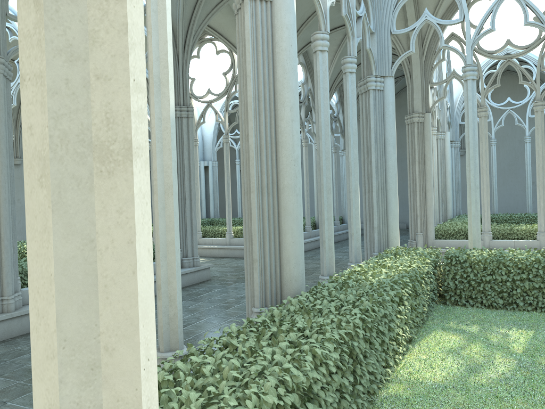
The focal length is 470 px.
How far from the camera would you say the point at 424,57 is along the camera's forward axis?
507 inches

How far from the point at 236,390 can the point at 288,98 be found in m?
2.93

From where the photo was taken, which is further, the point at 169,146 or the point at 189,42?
the point at 189,42

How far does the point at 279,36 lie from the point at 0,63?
4.56 metres

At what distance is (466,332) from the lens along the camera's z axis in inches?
238

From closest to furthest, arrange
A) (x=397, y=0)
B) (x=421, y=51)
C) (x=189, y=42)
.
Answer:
(x=397, y=0) < (x=189, y=42) < (x=421, y=51)

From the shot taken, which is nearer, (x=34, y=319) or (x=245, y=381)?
(x=34, y=319)

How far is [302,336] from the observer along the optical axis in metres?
3.61

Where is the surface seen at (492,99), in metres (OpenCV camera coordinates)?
(11.02, -5.24, 23.64)

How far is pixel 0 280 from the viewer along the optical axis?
22.4 feet

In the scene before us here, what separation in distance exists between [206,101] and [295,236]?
488 inches

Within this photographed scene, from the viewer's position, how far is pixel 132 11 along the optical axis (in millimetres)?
671

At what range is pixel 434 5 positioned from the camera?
12.1 metres

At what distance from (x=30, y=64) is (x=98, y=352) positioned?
1.33 feet

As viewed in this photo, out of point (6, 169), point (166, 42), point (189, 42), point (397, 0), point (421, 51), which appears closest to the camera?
point (166, 42)

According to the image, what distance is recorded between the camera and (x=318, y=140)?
6.38 m

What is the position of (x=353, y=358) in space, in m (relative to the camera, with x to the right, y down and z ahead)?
(0.66, 1.26, 3.87)

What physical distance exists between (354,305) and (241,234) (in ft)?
39.6

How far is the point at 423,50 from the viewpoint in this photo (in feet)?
41.7

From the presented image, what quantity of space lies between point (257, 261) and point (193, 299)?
483 cm

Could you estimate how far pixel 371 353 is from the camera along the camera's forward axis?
4.09 meters

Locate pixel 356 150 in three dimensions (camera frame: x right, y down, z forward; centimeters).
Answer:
(133, -85, 748)

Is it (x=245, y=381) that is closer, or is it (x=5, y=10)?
(x=245, y=381)
